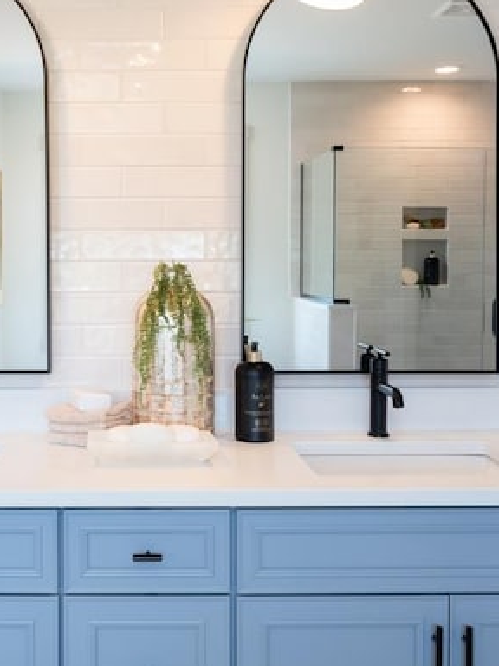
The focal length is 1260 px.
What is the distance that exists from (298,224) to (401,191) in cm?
26

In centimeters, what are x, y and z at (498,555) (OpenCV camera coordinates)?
(46, 41, 234)

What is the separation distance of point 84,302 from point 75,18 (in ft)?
2.20

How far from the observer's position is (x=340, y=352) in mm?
3110

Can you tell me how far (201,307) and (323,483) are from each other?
0.73 m

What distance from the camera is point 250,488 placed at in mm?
2282

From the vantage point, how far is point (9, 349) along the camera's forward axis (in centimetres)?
304

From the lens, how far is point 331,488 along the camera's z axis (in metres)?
2.28

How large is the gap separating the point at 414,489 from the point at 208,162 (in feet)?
3.68

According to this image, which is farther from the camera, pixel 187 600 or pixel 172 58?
pixel 172 58

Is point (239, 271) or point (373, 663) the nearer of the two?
point (373, 663)

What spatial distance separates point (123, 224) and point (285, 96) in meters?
0.49

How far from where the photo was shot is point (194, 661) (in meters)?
2.29

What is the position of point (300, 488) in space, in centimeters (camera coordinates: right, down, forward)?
(9, 28, 229)

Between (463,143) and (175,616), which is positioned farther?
(463,143)

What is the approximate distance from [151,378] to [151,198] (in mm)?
470

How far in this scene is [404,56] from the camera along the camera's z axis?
311 cm

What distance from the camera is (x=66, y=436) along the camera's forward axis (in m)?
2.85

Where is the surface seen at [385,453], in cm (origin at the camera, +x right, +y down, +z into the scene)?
(32, 28, 296)

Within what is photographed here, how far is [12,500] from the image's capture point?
224cm

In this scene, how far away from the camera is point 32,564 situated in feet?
7.45
